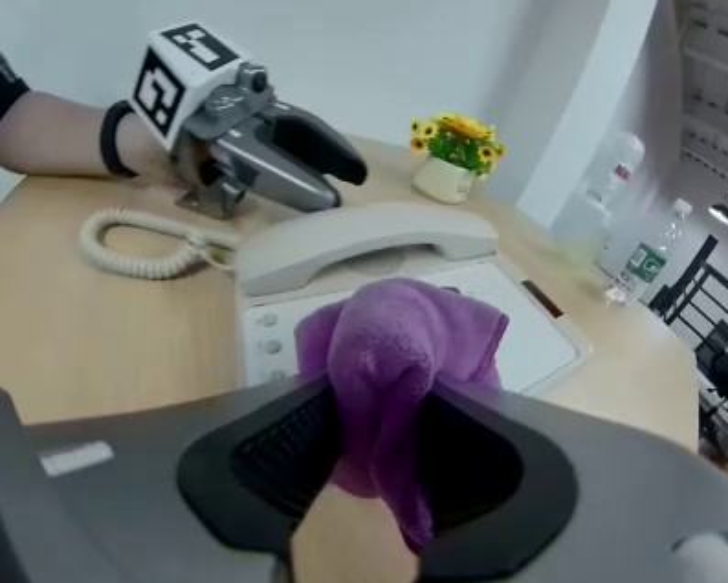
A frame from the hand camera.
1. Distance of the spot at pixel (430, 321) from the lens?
10.6 centimeters
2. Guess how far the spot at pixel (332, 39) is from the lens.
56.2 centimeters
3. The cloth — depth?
9.3 centimeters
